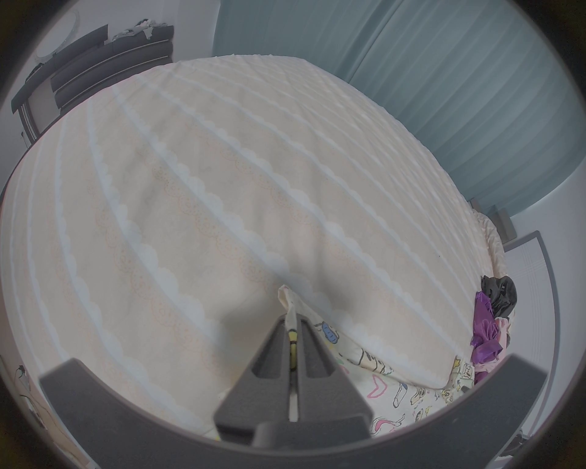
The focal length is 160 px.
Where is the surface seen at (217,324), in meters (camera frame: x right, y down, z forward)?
(-0.059, 0.071, 0.108)

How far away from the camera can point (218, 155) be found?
0.558 ft

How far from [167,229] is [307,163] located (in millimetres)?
191

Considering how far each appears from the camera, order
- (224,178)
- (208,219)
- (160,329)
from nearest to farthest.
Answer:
1. (160,329)
2. (208,219)
3. (224,178)

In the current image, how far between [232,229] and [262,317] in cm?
8.3

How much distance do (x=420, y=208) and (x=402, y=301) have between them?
23.8 centimetres

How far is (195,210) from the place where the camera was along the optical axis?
0.451 feet

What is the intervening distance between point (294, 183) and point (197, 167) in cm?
11.6

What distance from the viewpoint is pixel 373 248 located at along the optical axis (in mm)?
194

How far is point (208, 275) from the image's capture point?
0.12 meters

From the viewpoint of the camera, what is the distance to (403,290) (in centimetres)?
18.5

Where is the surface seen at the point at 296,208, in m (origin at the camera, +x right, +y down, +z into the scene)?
(0.005, -0.030, 0.177)

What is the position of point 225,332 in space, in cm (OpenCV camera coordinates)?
(-5.3, 7.8, 10.8)

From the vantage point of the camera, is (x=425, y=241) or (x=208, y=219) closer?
(x=208, y=219)

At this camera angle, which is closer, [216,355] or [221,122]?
[216,355]

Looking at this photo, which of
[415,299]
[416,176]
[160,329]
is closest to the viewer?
[160,329]

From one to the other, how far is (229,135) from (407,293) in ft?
1.09

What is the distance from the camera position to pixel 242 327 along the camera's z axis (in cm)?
11.4

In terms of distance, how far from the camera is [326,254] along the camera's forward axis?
167mm

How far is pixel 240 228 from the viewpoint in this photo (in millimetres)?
146

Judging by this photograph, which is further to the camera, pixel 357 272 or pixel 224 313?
pixel 357 272

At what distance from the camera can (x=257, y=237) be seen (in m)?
0.15

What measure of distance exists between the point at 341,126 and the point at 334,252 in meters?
0.31
